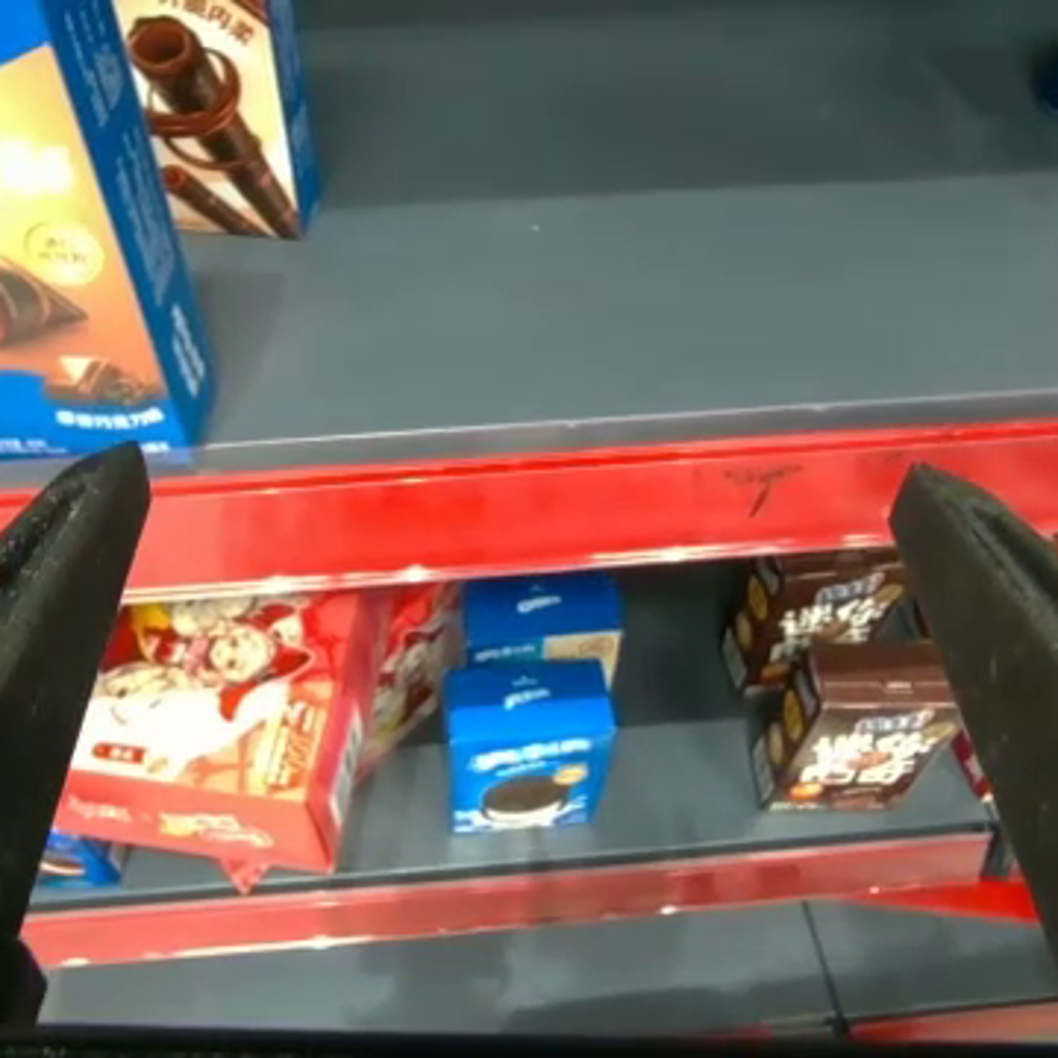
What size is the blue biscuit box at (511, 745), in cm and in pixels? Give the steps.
Physical size ≈ 9.5 cm
Edge pixels: (451, 750), (612, 739)
Size in the image = sqrt((612 - 451)^2 + (750 - 739)^2) = 161 px
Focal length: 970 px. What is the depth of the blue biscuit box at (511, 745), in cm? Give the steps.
Distance = focal length * physical size / size in the image = 970 * 9.5 / 161 = 57.2 cm
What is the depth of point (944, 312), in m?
0.349
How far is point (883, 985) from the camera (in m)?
0.950
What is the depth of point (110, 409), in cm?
28.4
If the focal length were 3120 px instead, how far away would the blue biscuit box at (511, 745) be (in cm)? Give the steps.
Distance = focal length * physical size / size in the image = 3120 * 9.5 / 161 = 184.1 cm
